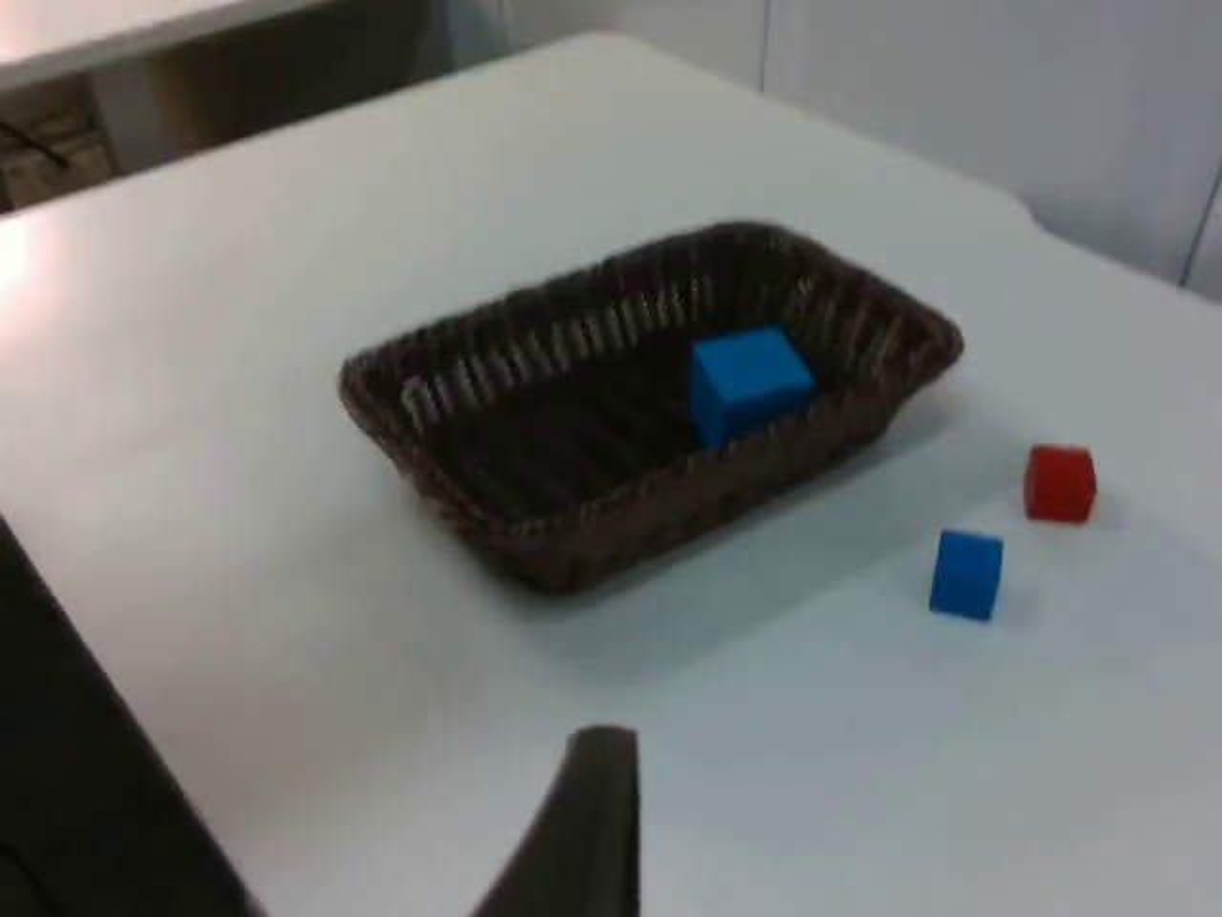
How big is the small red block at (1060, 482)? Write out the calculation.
Actual span ≈ 3.8 cm
Endpoints: (1060, 446), (1060, 520)
Span in the image = 520 − 446 = 74 px
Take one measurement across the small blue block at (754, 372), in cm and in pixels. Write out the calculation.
Actual span ≈ 6.0 cm
Endpoints: (692, 403), (797, 351)
Span in the image = √((797 − 692)² + (403 − 351)²) = 117 px
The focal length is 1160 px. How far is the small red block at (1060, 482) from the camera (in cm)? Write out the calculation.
Distance = focal length × actual span / span in the image = 1160 × 3.8 / 74 = 59.6 cm
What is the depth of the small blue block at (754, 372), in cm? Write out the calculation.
Distance = focal length × actual span / span in the image = 1160 × 6.0 / 117 = 59.5 cm
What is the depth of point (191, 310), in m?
0.766
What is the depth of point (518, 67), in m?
1.078
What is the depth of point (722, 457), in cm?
53.3
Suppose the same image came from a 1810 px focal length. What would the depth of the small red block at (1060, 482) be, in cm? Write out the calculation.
Distance = focal length × actual span / span in the image = 1810 × 3.8 / 74 = 92.9 cm
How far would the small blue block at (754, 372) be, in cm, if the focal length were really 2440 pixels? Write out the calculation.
Distance = focal length × actual span / span in the image = 2440 × 6.0 / 117 = 125.1 cm
